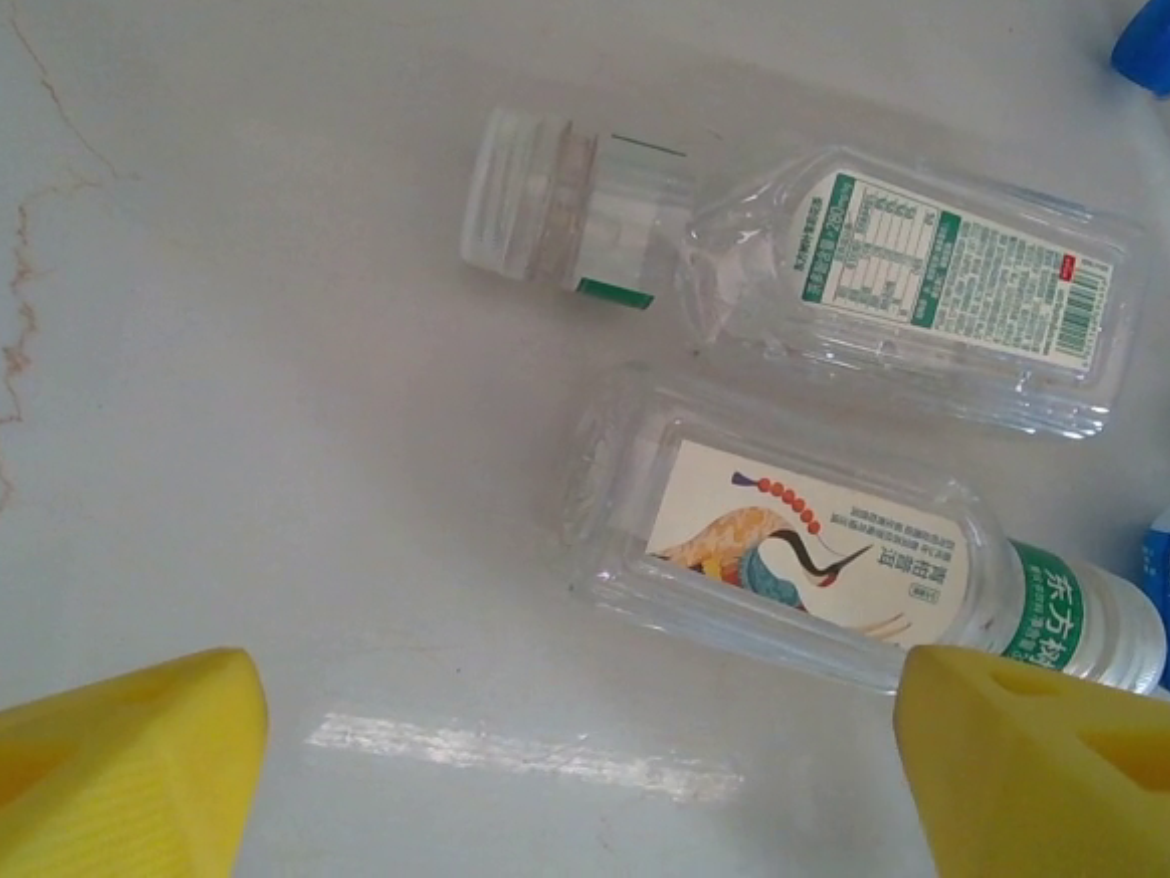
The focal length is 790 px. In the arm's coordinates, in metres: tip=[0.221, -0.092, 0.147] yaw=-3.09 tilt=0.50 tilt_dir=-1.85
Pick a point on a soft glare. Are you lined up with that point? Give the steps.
Soft glare: at (527, 752)
Where the gripper would land: (498, 530)
Gap right in the image ≈ 0.007 m
Gap up in the image ≈ -0.062 m
Image right, in the arm's axes = (cos(yaw), sin(yaw)) = (cos(-3.09), sin(-3.09)) = (-0.999, -0.052)
Image up, in the arm's axes = (-sin(yaw), cos(yaw)) = (0.052, -0.999)
Move = gap right * image right + gap up * image up = 0.007 * (-0.999, -0.052) + (-0.062) * (0.052, -0.999) = (-0.010, 0.062) m
Goal = tip + move = (0.221, -0.092) + (-0.010, 0.062) = (0.211, -0.030) m
Length of the move = sqrt((-0.010)^2 + 0.062^2) = 0.063 m
Lined up (within 0.02 m)? 0.063 >= 0.02, so no
